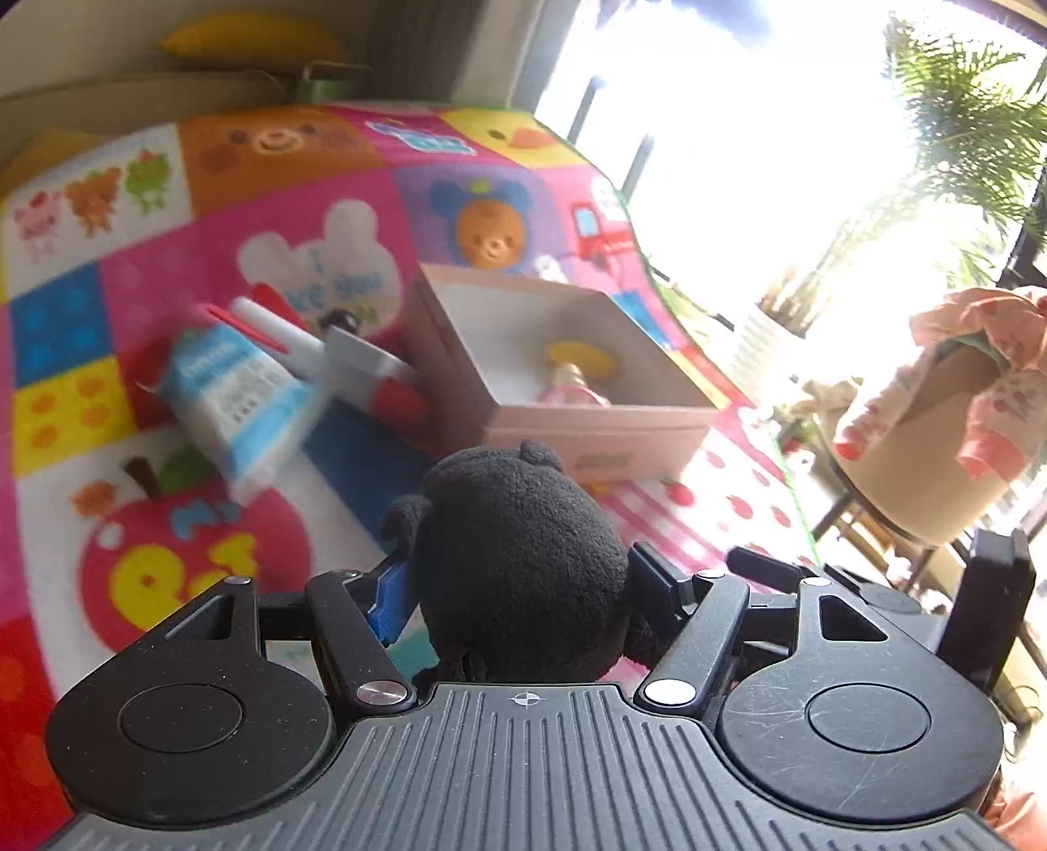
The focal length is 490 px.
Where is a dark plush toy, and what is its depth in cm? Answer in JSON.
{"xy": [517, 565], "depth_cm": 11.9}
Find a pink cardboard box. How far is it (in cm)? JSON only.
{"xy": [652, 429], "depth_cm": 33.6}
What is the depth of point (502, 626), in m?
0.114
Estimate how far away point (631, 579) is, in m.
0.125
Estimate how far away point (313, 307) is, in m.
0.390
